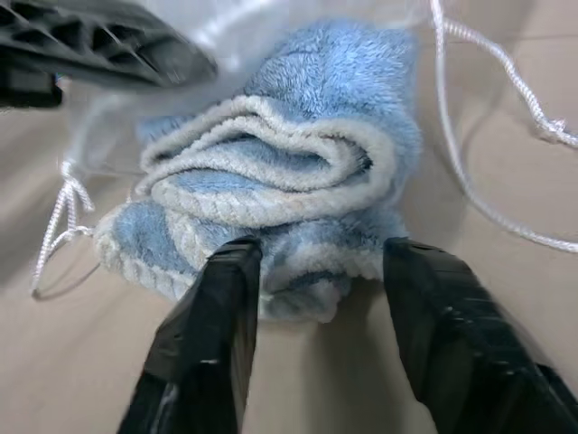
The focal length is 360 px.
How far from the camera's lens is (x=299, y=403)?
9.4 cm

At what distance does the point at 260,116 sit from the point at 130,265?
76mm

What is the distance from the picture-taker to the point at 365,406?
0.087 meters

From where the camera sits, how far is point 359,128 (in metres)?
0.095

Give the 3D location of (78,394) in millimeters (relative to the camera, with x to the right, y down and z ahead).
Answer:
(-72, 62, 124)

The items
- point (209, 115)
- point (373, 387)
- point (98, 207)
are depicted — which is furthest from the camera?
point (98, 207)

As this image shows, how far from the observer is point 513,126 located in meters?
0.136

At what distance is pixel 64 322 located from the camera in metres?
0.153

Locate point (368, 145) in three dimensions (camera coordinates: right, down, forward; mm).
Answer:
(23, -19, 94)

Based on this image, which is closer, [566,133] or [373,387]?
[373,387]

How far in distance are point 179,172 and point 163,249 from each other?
0.029 meters

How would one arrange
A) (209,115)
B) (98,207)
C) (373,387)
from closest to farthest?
(373,387) < (209,115) < (98,207)

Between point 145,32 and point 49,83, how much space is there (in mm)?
56

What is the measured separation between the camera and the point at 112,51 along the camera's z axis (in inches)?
4.13

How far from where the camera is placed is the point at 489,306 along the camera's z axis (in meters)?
0.064

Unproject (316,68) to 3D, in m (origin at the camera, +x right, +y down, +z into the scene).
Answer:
(0.011, -0.048, 0.114)

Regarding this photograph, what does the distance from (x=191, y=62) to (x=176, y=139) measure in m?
0.029

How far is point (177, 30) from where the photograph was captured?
0.353 feet

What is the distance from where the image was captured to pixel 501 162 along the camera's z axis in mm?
127

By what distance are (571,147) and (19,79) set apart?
19.1 cm

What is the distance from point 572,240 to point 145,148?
143mm

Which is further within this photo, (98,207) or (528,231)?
(98,207)

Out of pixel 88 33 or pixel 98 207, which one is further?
pixel 98 207
